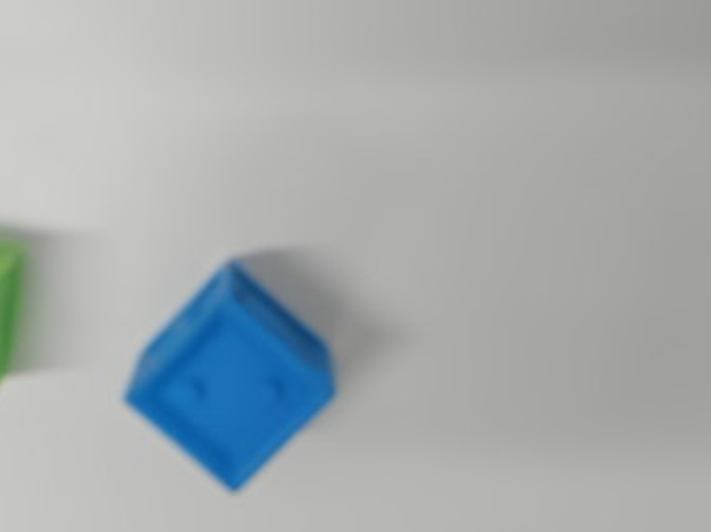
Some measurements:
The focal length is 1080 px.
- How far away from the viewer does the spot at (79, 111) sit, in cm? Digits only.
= 39.6
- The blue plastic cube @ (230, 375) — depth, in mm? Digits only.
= 370
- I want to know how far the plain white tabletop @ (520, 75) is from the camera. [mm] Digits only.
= 404
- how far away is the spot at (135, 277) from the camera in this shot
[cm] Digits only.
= 41.0
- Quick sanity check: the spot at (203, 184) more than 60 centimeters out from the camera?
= No.
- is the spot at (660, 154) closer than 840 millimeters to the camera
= Yes.
